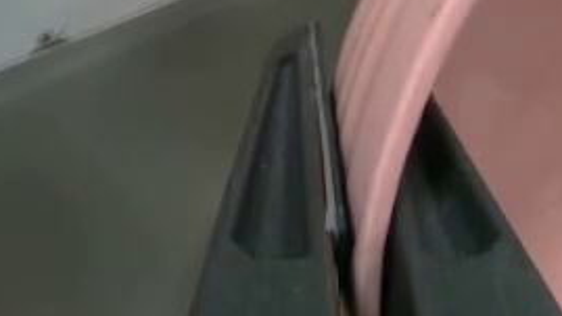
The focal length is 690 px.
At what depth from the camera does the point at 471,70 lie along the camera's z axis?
0.471ft

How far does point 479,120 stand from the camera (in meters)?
0.150

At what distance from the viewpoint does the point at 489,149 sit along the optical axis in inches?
6.08

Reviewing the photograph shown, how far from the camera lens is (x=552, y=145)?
6.38 inches

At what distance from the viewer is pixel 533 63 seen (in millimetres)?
152

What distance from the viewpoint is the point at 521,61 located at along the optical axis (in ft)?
0.492

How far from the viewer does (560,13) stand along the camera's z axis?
0.487 feet
